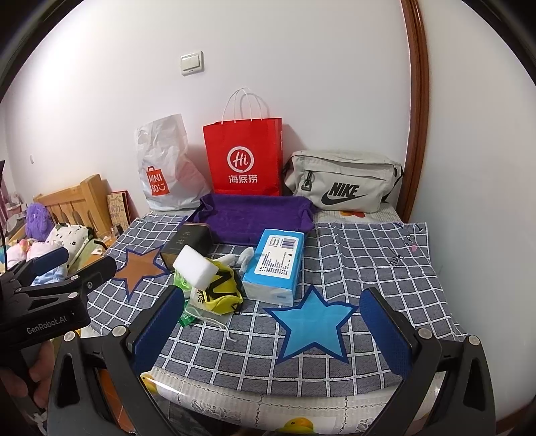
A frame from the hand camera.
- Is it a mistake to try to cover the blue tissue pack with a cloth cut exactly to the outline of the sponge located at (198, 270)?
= yes
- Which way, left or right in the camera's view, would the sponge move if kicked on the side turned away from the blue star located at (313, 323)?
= right
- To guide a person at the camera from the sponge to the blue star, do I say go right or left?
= right
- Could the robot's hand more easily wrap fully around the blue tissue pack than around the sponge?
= no
